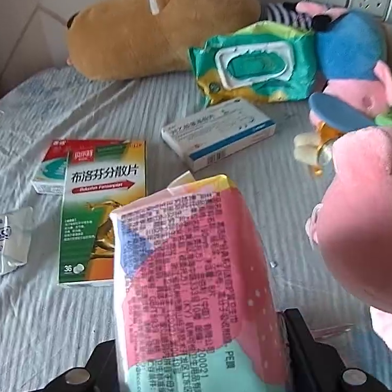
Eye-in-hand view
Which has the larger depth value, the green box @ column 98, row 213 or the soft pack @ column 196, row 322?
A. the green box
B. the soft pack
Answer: A
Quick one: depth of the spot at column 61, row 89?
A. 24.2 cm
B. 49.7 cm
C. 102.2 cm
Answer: B
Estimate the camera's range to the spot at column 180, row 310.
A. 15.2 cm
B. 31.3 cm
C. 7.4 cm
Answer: C
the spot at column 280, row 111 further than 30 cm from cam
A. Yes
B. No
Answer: A
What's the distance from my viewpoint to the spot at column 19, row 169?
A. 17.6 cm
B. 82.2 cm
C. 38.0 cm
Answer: C
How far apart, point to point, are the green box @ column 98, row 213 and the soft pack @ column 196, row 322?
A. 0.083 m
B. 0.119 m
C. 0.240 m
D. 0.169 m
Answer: C
